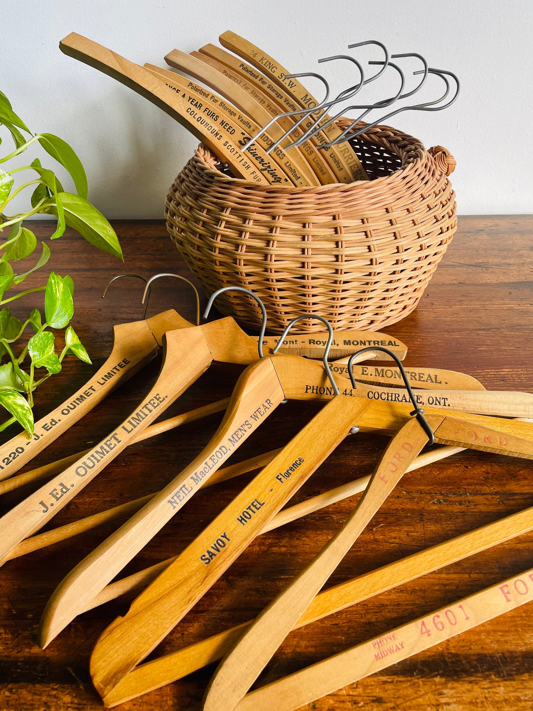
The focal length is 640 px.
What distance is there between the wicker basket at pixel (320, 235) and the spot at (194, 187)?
About 14.4 centimeters.
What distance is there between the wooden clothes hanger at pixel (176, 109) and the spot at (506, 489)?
About 46.3 centimeters.
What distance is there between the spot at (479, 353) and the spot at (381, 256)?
About 16.5 centimeters.
